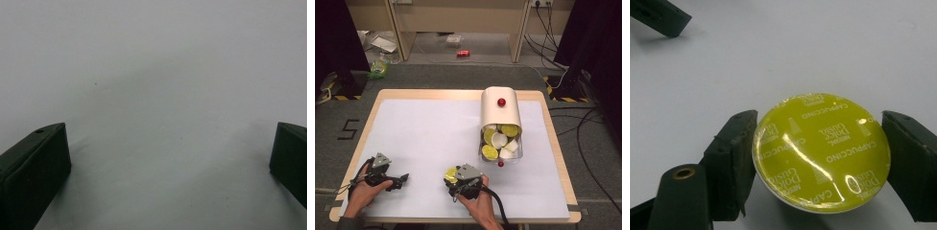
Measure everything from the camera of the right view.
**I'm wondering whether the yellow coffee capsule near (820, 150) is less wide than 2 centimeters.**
Nope

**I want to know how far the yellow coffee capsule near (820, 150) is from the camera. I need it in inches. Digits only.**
3.0

